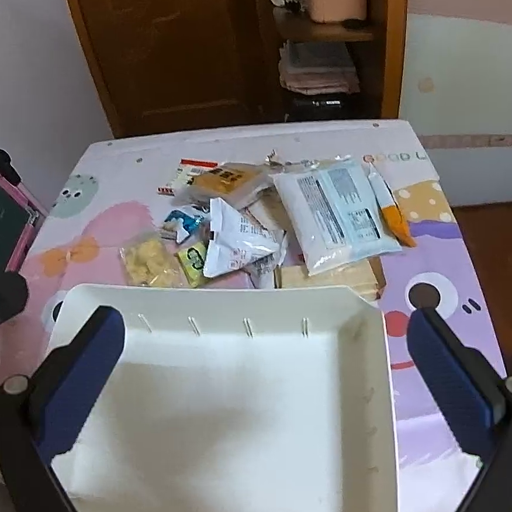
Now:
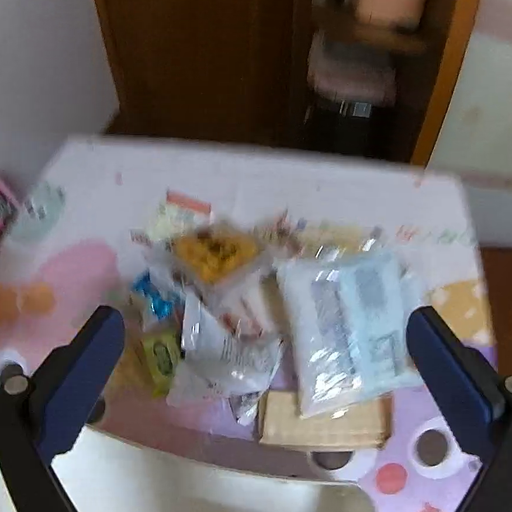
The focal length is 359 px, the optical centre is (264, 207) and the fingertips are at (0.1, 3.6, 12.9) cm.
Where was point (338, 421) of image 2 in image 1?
[339, 277]
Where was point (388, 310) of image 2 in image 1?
[361, 196]
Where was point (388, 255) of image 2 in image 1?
[354, 162]
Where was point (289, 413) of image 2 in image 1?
[300, 277]
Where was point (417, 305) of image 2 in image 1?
[387, 199]
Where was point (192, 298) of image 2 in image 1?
[214, 202]
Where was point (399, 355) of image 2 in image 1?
[377, 225]
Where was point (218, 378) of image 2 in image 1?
[240, 245]
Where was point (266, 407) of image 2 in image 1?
[281, 277]
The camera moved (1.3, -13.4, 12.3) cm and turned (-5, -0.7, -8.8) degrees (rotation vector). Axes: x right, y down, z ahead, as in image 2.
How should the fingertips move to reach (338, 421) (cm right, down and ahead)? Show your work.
Same point in image 1: (339, 277)
Lens distortion: too large to triangulate
Estimated depth ≈ 27.9 cm
Right of the camera ≈ 6.7 cm
Down from the camera ≈ 19.4 cm
From the fingertips = (right, down, depth) − fingertips = (6.7, 19.4, 27.9) − (0.1, 3.6, 12.9) = (6.6, 15.8, 15.0) cm
Would closing now pinch that exact spot? no
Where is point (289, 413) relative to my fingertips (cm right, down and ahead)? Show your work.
Same point in image 1: (300, 277)
Lens distortion: too large to triangulate
Estimated depth ≈ 28.5 cm
Right of the camera ≈ 2.2 cm
Down from the camera ≈ 18.6 cm
From the fingertips = (right, down, depth) − fingertips = (2.2, 18.6, 28.5) − (0.1, 3.6, 12.9) = (2.1, 15.0, 15.6) cm
Would closing now pinch that exact spot? no
